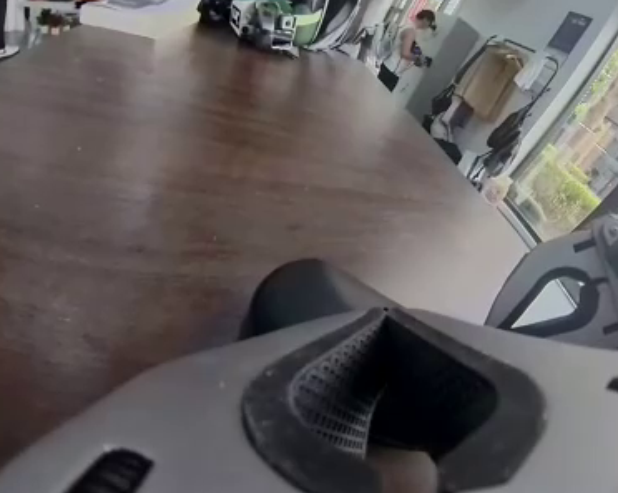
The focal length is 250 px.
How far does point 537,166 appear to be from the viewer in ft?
6.03

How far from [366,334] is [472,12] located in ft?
13.96

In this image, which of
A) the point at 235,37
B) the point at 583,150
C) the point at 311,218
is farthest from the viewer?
the point at 583,150

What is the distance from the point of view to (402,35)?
2.13m

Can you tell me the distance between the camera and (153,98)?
0.829ft

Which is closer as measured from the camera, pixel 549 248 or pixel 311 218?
pixel 549 248

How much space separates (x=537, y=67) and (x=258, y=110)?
2.60 metres

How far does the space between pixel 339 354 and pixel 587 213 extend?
280.8 centimetres

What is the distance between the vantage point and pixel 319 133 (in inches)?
12.93

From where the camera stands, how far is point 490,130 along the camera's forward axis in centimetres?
187.6

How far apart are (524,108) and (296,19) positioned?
2.23 m

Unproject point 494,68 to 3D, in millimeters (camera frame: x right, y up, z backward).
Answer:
(1753, 1701, -1578)

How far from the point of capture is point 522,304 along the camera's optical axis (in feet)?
0.47

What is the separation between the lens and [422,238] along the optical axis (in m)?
0.26

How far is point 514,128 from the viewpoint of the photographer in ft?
4.97

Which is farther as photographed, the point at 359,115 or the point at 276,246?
the point at 359,115

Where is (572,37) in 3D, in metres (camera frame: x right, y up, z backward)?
(2.354, 1.848, -0.927)

